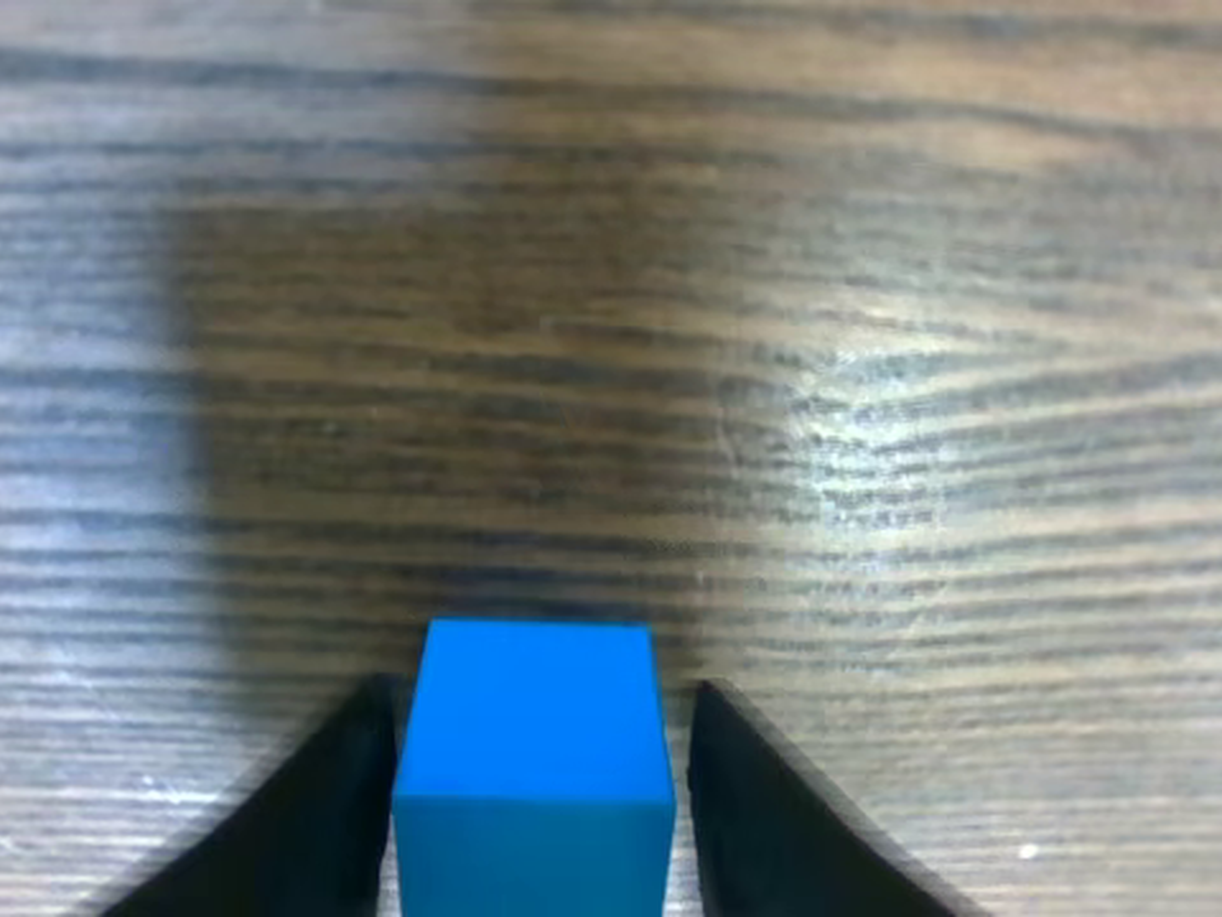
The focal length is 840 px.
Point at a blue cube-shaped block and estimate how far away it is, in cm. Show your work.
Location: (530, 790)
Opposite edges: (400, 767), (668, 767)
Apparent size = 668 − 400 = 268 px
True size ≈ 2.5 cm
Depth = focal length × true size ÷ apparent size = 840 × 2.5 ÷ 268 = 7.8 cm
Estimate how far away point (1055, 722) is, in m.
0.103
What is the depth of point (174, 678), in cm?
10.1
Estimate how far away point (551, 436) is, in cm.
8.8
